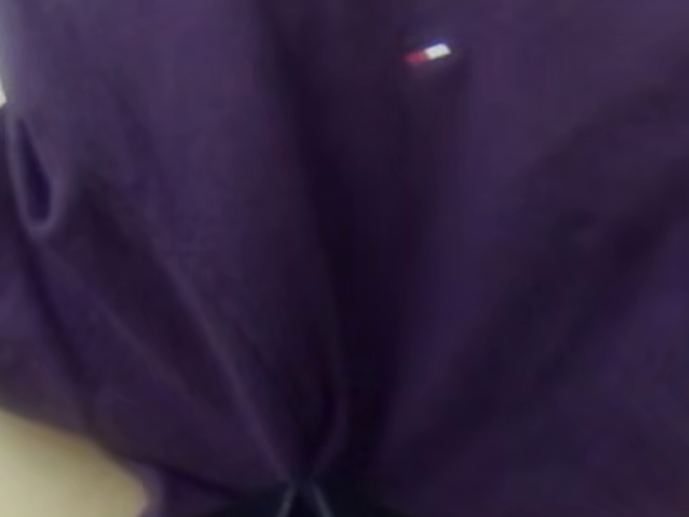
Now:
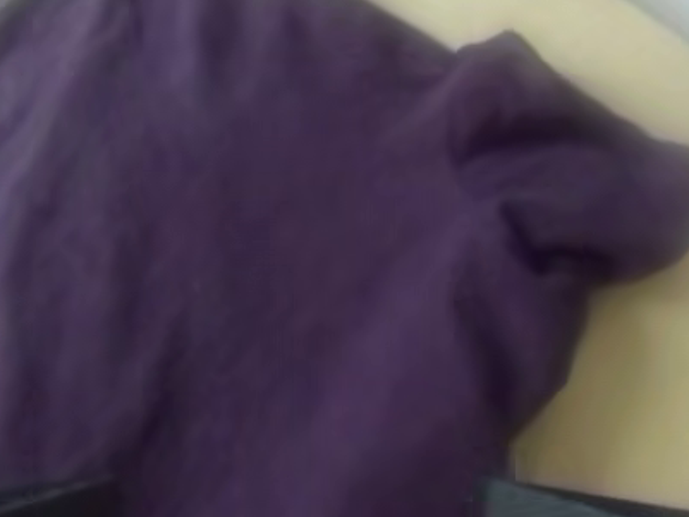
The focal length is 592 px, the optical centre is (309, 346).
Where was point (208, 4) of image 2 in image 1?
out of view
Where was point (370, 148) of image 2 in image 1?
out of view
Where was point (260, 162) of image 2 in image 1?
out of view
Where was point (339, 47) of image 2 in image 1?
out of view
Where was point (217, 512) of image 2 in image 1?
[519, 96]
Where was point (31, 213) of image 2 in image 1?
out of view
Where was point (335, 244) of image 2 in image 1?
out of view
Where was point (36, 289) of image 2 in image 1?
out of view
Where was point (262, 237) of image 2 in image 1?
out of view
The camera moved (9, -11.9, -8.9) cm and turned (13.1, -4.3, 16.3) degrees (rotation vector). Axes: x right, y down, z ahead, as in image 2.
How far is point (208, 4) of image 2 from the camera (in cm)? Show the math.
Match in image 1: out of view, so can't triangulate
Depth ~ 33.1 cm
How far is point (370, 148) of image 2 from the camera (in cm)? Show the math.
Match in image 1: out of view, so can't triangulate
Depth ~ 28.6 cm
